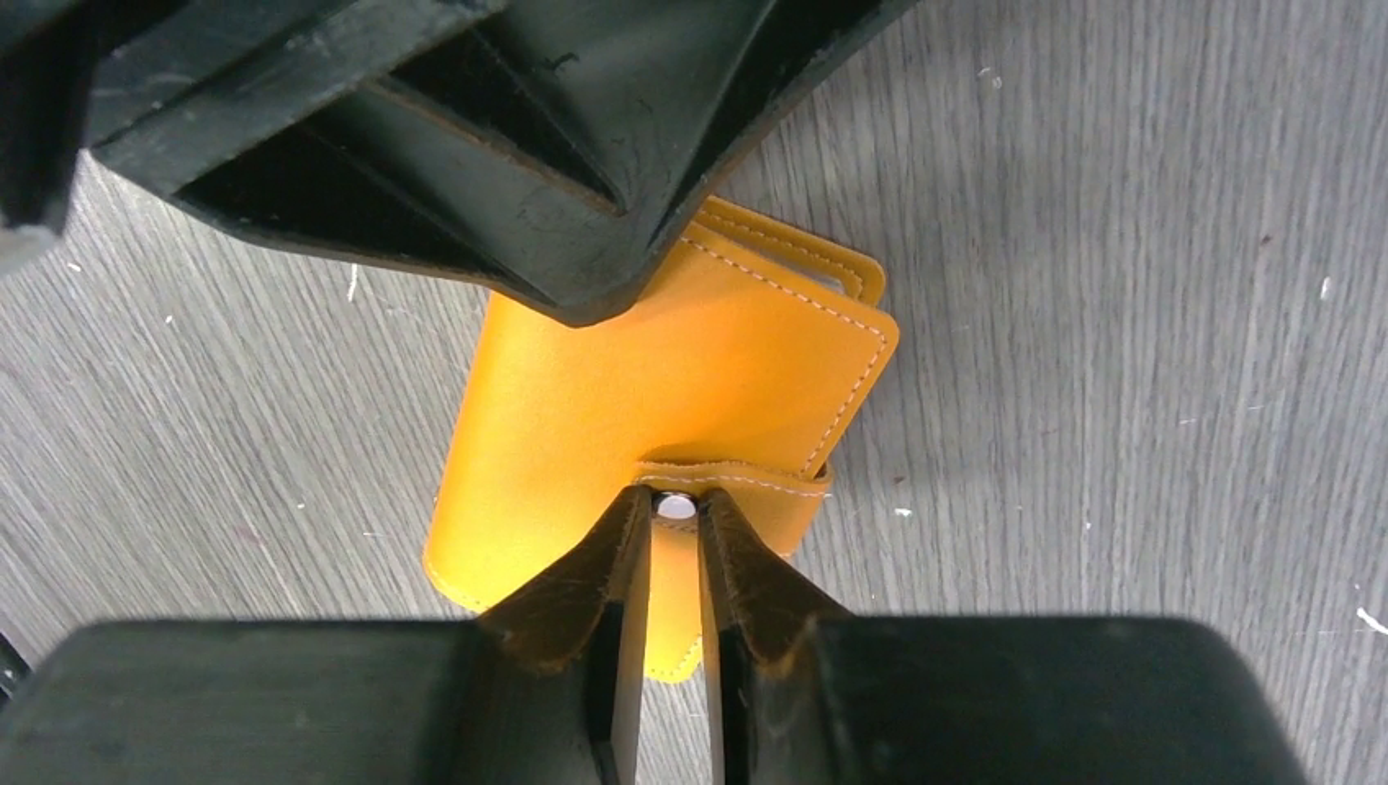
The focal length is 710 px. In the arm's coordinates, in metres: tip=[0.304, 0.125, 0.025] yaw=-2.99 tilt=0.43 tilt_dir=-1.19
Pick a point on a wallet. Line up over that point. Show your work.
Wallet: at (691, 396)
Where the gripper would land: (671, 487)
Error right in the picture ~ 0.004 m
Error up in the picture ~ 0.022 m
Picture right, in the arm's axes = (cos(yaw), sin(yaw)) = (cos(-2.99), sin(-2.99)) = (-0.989, -0.151)
Picture up, in the arm's axes = (-sin(yaw), cos(yaw)) = (0.151, -0.989)
Move = error right * picture right + error up * picture up = 0.004 * (-0.989, -0.151) + 0.022 * (0.151, -0.989) = (-0.001, -0.022) m
Goal = tip + move = (0.304, 0.125) + (-0.001, -0.022) = (0.303, 0.103) m
Length of the move = sqrt((-0.001)**2 + (-0.022)**2) = 0.022 m
Lined up before the move (within 0.02 m)? 0.022 >= 0.02, so no
